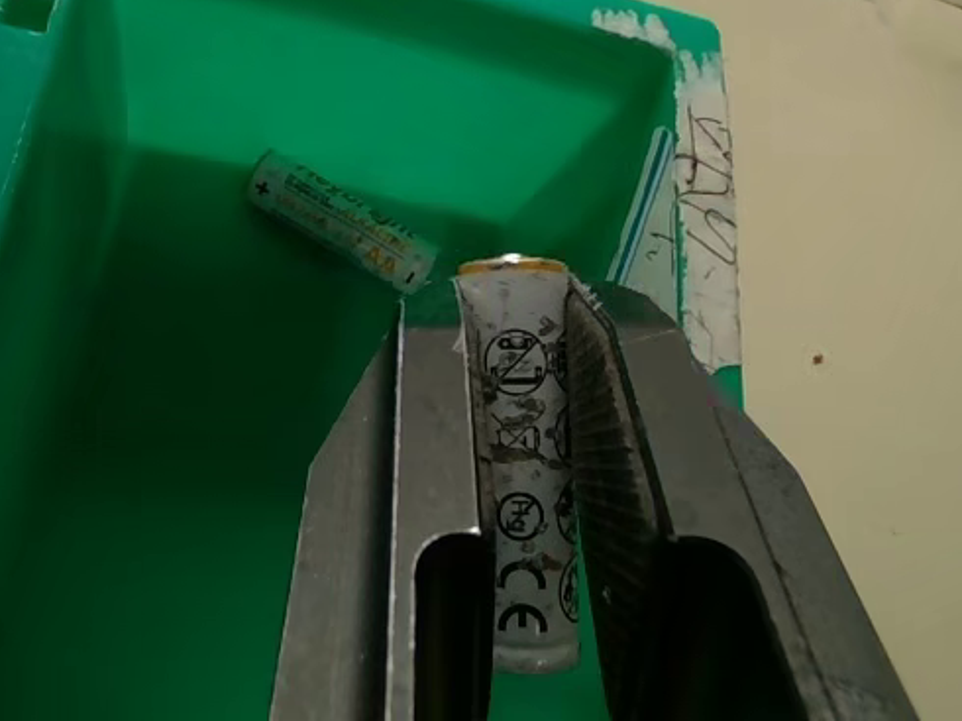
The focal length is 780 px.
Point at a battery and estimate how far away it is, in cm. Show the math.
Position in the image: (519, 464)
Opposite edges: (513, 257), (556, 669)
Size in the image = sqrt((556 - 513)**2 + (669 - 257)**2) = 414 px
Real size ~ 4.6 cm
Distance = focal length * real size / size in the image = 780 * 4.6 / 414 = 8.7 cm
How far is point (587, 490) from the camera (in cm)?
7.7
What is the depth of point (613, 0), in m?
0.15
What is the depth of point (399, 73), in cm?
15.8
